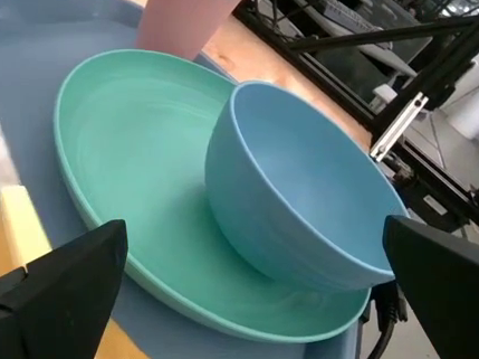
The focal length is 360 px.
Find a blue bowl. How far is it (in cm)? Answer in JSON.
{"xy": [306, 197], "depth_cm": 29.3}
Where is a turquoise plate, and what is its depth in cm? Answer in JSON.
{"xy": [128, 151], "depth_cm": 25.9}
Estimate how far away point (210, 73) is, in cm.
34.7
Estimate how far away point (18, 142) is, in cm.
21.1
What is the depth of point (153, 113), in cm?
30.2
